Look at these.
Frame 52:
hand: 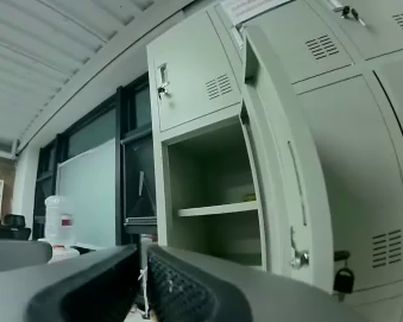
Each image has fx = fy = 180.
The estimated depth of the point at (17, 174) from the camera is 262 centimetres.
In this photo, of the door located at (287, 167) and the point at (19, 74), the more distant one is the point at (19, 74).
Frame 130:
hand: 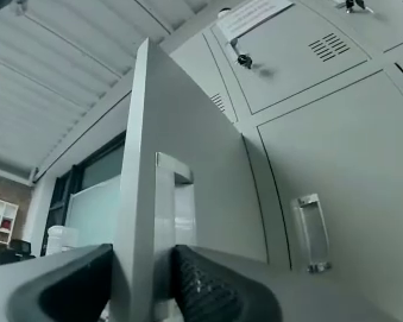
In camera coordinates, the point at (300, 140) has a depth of 30 centimetres.
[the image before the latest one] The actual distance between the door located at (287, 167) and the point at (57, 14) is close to 209 centimetres.
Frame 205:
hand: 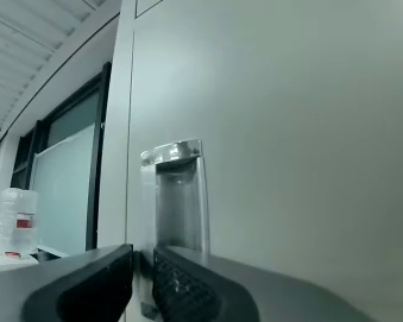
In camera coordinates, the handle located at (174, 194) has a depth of 11 centimetres.
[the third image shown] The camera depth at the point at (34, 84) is 153 centimetres.
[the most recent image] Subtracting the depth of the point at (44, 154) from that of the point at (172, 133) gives -167 centimetres.
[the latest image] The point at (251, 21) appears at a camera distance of 10 centimetres.
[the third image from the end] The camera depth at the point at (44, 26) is 104 centimetres.
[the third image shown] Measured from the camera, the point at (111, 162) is 12 centimetres away.
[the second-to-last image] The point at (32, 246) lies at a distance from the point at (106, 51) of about 359 centimetres.
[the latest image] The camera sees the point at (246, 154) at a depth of 11 centimetres.
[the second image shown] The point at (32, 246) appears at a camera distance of 219 centimetres.
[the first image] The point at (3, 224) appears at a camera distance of 136 centimetres.
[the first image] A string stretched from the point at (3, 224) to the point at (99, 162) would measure 167 centimetres.
